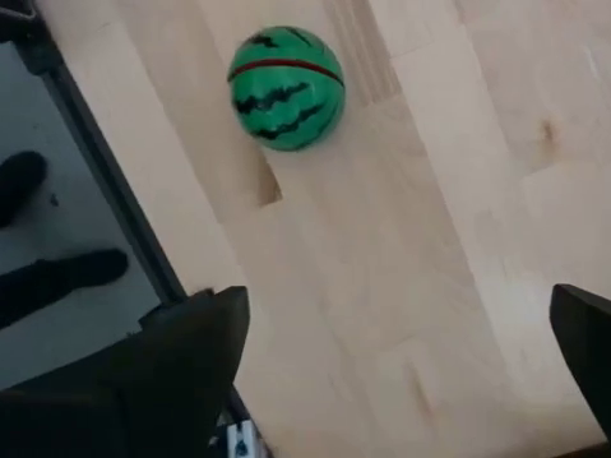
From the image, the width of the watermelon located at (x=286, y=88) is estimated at 5.8 cm.
